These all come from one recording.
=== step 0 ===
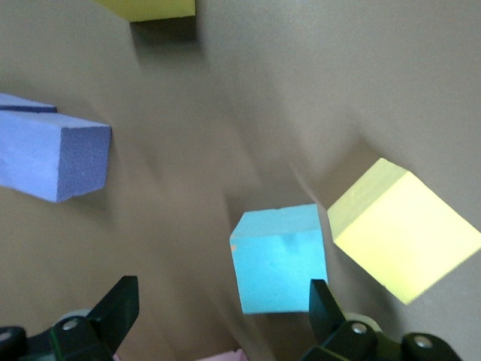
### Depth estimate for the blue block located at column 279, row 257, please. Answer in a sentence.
That's 19.5 cm.

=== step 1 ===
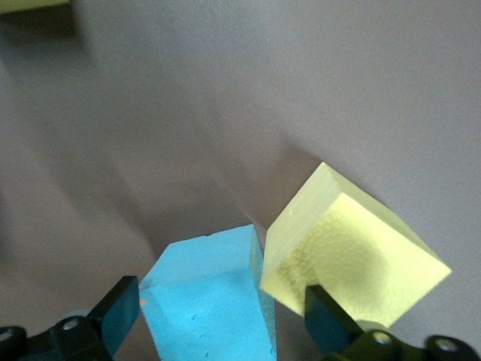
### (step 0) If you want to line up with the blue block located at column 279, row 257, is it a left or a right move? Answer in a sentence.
Pretty sure it's right.

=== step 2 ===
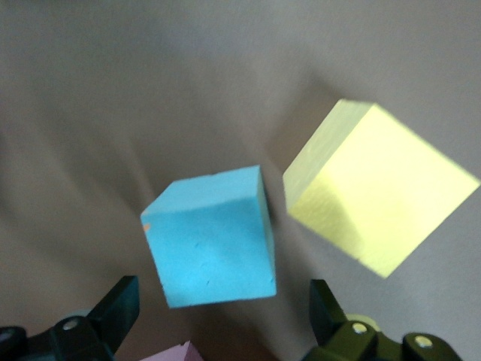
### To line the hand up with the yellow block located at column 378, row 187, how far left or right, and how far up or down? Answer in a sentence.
Move 7.0 cm right and 6.4 cm up to align with the yellow block located at column 378, row 187.

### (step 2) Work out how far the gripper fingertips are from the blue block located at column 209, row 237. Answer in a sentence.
The blue block located at column 209, row 237 is 3.8 cm away.

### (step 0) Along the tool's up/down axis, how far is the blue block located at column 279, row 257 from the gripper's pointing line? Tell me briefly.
Approximately 1.0 cm up.

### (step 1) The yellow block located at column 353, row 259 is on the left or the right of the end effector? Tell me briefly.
Easy: right.

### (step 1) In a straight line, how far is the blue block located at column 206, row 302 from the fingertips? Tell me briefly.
Looks like 2.0 cm.

